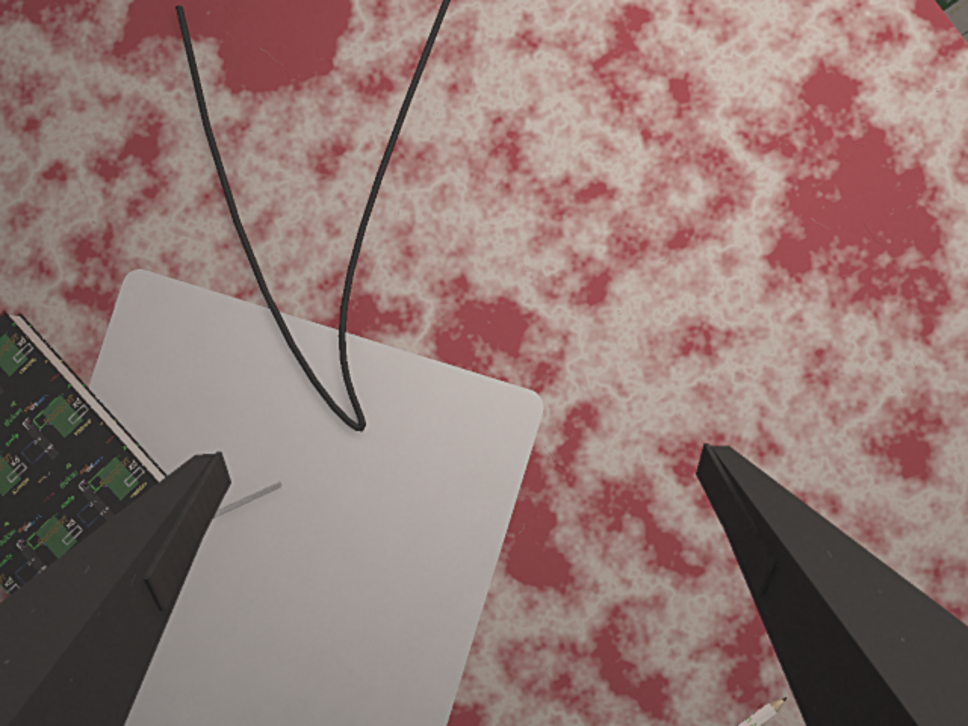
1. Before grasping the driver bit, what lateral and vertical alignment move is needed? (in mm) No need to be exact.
I'd say 145 mm to the left and 183 mm down.
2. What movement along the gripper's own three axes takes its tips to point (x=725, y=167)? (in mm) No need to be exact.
170 mm to the right, 1 mm up and 281 mm forward.
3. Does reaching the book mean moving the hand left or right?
Going by the photo, left.
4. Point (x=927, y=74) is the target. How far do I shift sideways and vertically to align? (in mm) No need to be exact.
Shift it 302 mm to the right and 52 mm up.
